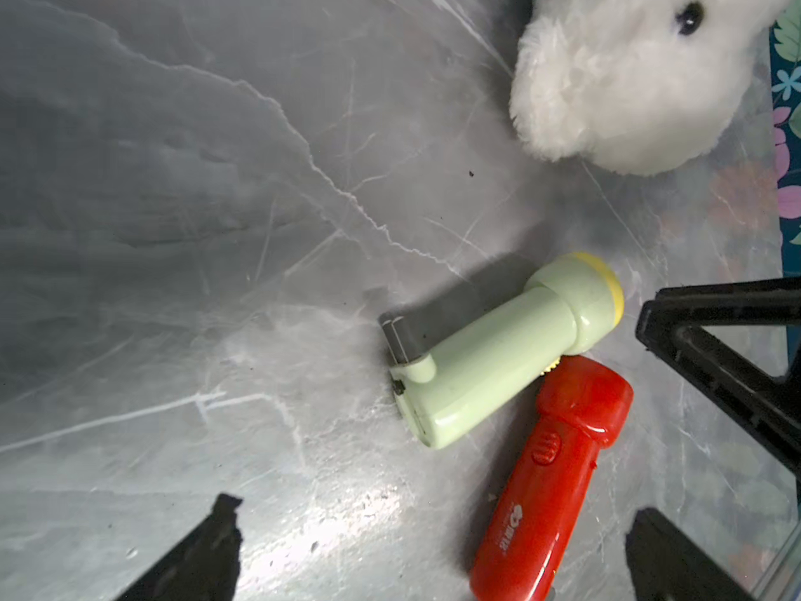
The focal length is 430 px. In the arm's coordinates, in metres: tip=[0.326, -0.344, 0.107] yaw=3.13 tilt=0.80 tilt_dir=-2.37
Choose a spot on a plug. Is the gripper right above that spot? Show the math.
Plug: pixel (398, 335)
Spot straight below the gripper: (309, 440)
Gap right in the image ≈ 0.033 m
Gap up in the image ≈ 0.037 m
Image right, in the arm's axes = (cos(yaw), sin(yaw)) = (cos(3.13), sin(3.13)) = (-1.000, 0.012)
Image up, in the arm's axes = (-sin(yaw), cos(yaw)) = (-0.012, -1.000)
Move = gap right × image right + gap up × image up = 0.033 × (-1.000, 0.012) + 0.037 × (-0.012, -1.000) = (-0.033, -0.037) m
Goal = tip + move = (0.326, -0.344) + (-0.033, -0.037) = (0.293, -0.381) m
Distance to move = √((-0.033)² + (-0.037)²) = 0.050 m
Lined up (within 0.02 m)? 0.050 ≥ 0.02, so no
